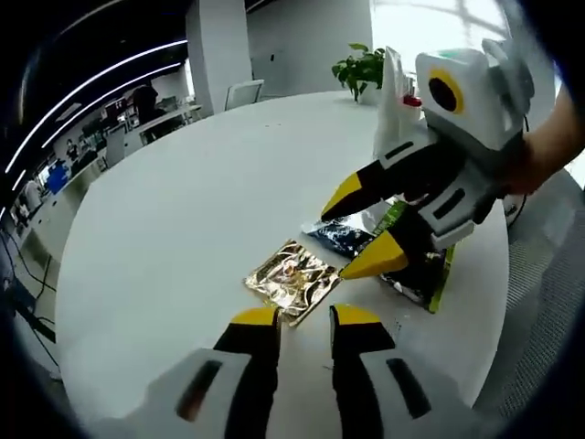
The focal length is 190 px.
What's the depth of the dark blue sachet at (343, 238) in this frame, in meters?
0.188m
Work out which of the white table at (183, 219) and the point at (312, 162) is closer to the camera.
The white table at (183, 219)
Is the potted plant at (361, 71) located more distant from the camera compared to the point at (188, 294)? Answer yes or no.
Yes
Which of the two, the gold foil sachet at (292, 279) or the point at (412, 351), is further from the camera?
The gold foil sachet at (292, 279)
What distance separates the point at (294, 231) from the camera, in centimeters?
20.4cm
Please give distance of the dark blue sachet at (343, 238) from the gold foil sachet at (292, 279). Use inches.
2.6in
